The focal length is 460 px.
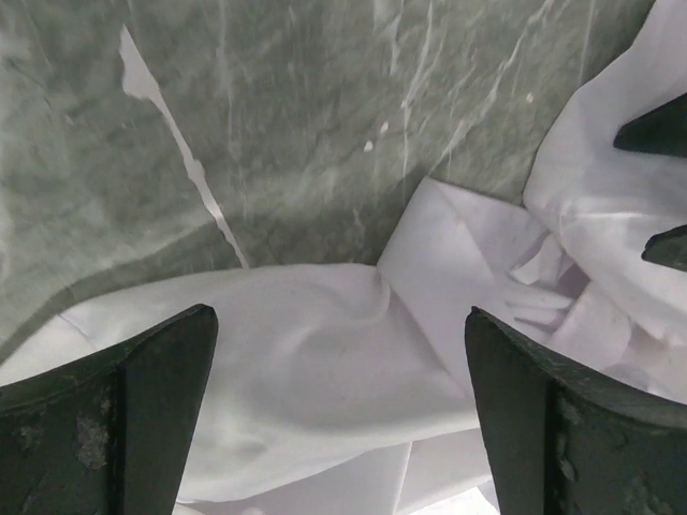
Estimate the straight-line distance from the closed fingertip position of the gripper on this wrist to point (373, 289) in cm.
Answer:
5.3

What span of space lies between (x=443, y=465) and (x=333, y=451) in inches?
3.15

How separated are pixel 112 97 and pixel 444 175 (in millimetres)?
144

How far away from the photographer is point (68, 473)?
0.246 feet

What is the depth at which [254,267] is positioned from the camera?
19.5 cm

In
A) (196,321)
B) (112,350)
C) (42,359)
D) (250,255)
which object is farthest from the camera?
(250,255)

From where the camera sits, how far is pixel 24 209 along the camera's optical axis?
15.3 centimetres

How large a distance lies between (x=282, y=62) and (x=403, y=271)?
9.6cm

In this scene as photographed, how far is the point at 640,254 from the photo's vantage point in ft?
0.707

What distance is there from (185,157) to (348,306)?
8.5 centimetres

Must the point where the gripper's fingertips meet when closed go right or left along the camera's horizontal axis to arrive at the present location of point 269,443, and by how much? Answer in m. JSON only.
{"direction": "left", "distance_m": 0.025}

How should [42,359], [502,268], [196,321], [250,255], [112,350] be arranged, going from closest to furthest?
[112,350] < [196,321] < [42,359] < [250,255] < [502,268]

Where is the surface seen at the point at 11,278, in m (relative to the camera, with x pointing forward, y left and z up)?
(0.159, 0.112, -0.007)

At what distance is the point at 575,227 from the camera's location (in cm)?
22.9

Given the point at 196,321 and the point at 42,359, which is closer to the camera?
the point at 196,321

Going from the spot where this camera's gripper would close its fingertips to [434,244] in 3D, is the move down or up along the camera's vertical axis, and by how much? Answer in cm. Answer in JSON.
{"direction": "up", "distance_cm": 2.4}

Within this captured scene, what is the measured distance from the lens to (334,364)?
183 mm

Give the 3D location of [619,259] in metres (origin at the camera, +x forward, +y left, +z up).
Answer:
(0.221, -0.136, -0.001)

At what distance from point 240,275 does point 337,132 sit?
7.0cm

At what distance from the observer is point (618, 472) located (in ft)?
0.199

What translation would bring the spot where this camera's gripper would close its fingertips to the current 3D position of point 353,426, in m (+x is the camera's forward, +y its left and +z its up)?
(0.024, -0.005, -0.045)

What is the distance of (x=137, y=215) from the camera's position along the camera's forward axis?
0.169m

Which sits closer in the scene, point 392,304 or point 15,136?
point 15,136

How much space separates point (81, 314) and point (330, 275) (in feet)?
0.304

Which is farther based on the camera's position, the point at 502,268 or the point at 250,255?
the point at 502,268

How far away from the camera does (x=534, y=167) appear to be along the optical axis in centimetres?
24.4

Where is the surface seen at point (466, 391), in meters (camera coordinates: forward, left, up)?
(0.187, -0.050, -0.054)
